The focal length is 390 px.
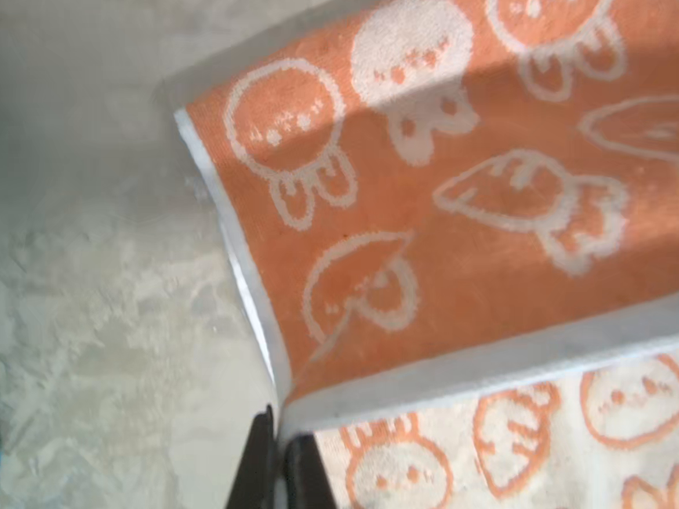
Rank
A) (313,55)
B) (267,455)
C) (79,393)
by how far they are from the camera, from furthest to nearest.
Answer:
1. (79,393)
2. (313,55)
3. (267,455)

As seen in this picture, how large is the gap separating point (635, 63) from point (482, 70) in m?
0.06

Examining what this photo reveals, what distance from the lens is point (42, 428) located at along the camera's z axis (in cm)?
18.3

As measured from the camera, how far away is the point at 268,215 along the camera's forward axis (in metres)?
0.16

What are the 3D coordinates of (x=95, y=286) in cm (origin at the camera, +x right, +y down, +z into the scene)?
(-11.9, 1.4, 17.6)

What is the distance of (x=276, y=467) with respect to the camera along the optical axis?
0.08 m

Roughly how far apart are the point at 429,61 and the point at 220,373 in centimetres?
16.3

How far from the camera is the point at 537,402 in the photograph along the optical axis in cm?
17.0

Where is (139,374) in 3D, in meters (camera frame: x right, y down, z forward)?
(-0.099, 0.055, 0.184)

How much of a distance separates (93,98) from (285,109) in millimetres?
94

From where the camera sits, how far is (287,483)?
7.6 centimetres

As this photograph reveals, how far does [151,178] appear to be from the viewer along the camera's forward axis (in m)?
0.17

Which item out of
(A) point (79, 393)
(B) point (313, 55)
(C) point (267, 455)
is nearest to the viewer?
(C) point (267, 455)

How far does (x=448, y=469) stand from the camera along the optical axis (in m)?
0.18

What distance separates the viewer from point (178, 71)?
0.549ft

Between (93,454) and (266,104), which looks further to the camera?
(93,454)

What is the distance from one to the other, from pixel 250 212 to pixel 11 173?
12.0 centimetres

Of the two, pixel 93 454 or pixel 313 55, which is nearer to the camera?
pixel 313 55

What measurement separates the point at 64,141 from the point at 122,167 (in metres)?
0.03

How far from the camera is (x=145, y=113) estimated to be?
0.552 ft

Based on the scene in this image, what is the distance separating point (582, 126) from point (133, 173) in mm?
191

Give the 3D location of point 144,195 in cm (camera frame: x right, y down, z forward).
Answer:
(-9.4, -2.7, 17.3)

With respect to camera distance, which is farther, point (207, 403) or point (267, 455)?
point (207, 403)
